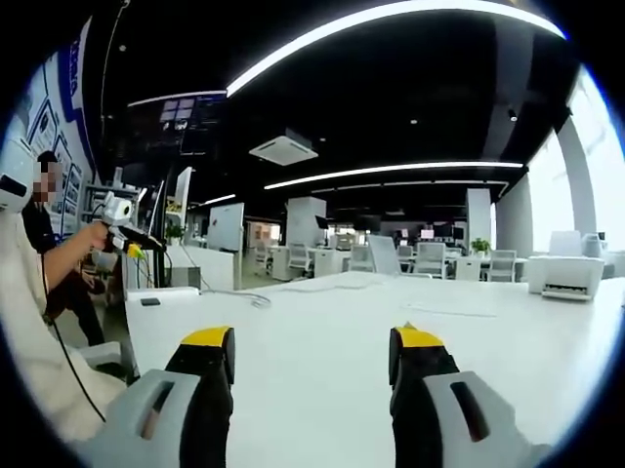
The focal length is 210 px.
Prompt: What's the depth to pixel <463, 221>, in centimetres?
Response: ~439.5 cm.

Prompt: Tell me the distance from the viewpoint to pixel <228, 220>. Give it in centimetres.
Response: ~256.7 cm.

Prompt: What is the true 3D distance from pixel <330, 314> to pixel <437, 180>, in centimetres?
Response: ~512.8 cm.

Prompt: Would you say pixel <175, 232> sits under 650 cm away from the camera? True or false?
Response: True.

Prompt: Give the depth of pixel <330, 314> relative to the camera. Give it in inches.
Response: ~18.6 in.

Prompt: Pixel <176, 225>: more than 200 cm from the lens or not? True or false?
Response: True.

